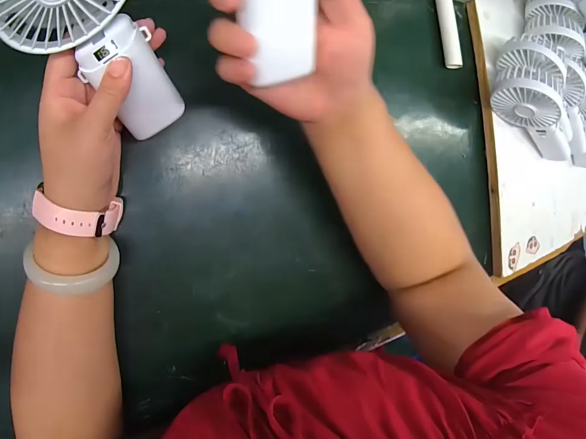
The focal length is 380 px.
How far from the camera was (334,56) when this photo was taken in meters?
0.226

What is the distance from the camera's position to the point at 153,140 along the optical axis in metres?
0.298

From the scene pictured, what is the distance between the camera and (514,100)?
14.20 inches

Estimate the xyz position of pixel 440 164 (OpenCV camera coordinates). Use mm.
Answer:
(167, -66, 412)

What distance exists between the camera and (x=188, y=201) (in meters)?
0.307

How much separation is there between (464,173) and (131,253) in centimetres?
37.4

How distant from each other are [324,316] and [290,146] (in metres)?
0.173

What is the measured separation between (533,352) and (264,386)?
0.181m

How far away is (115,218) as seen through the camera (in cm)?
24.9

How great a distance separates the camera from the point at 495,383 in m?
0.197

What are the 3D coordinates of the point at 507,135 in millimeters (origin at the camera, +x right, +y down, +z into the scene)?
(261, -114, 414)

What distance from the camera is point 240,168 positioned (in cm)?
32.2

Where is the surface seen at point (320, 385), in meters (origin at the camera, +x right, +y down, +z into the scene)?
(0.015, 0.103, 0.221)

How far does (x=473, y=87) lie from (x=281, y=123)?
25.6cm

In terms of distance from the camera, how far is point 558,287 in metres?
0.690

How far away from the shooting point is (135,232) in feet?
0.959
